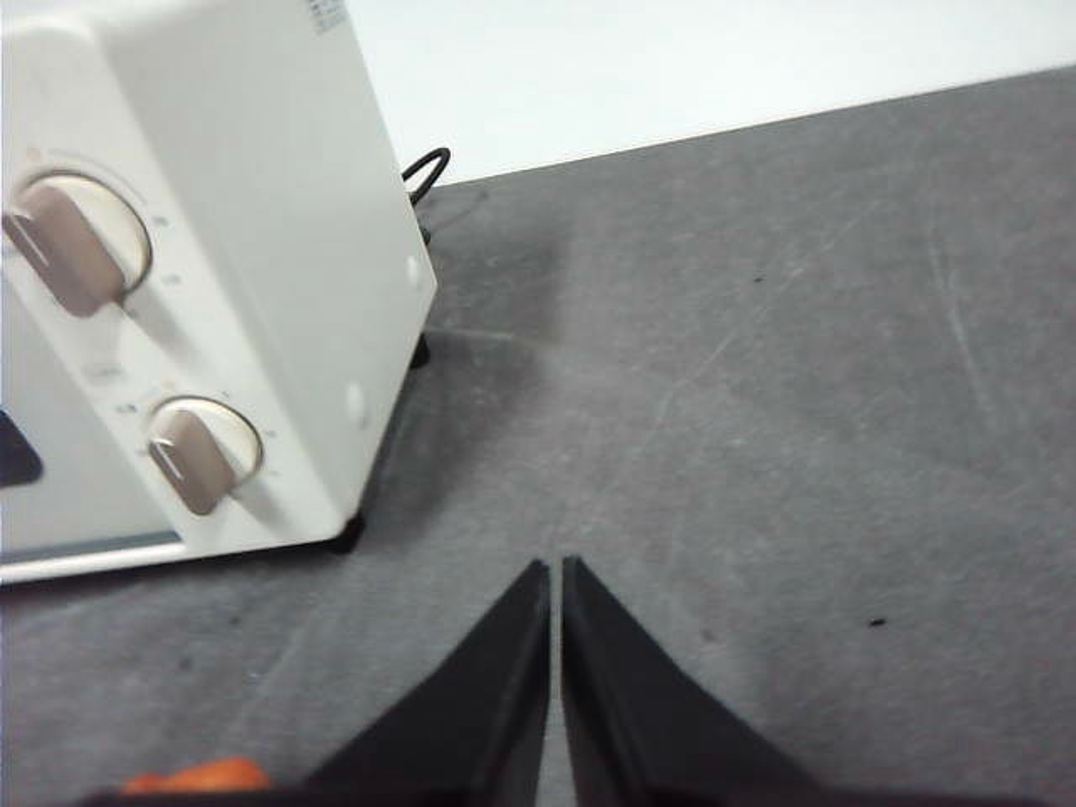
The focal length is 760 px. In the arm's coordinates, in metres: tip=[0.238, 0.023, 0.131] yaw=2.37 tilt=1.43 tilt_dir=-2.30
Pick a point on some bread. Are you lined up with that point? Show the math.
Bread: at (195, 777)
Where the gripper would land, going straight down: below the picture
Offset right in the picture ≈ -0.141 m
Offset up in the picture ≈ 0.054 m
Picture right, in the arm's axes = (cos(yaw), sin(yaw)) = (cos(2.37), sin(2.37)) = (-0.717, 0.697)
Picture up, in the arm's axes = (-sin(yaw), cos(yaw)) = (-0.697, -0.717)
Move = offset right × picture right + offset up × picture up = -0.141 × (-0.717, 0.697) + 0.054 × (-0.697, -0.717) = (0.063, -0.137) m
New position = tip + move = (0.238, 0.023) + (0.063, -0.137) = (0.301, -0.114) m
Length of the move = √(0.063² + (-0.137)²) = 0.151 m
Lined up (within 0.02 m)? 0.151 ≥ 0.02, so no
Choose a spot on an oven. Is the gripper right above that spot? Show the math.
Oven: at (185, 284)
Where the gripper would land, going straight down: below the picture
Offset right in the picture ≈ -0.102 m
Offset up in the picture ≈ 0.117 m
Picture right, in the arm's axes = (cos(yaw), sin(yaw)) = (cos(2.37), sin(2.37)) = (-0.717, 0.697)
Picture up, in the arm's axes = (-sin(yaw), cos(yaw)) = (-0.697, -0.717)
Move = offset right × picture right + offset up × picture up = -0.102 × (-0.717, 0.697) + 0.117 × (-0.697, -0.717) = (-0.008, -0.155) m
New position = tip + move = (0.238, 0.023) + (-0.008, -0.155) = (0.230, -0.132) m
Length of the move = √((-0.008)² + (-0.155)²) = 0.155 m
Lined up (within 0.02 m)? 0.155 ≥ 0.02, so no
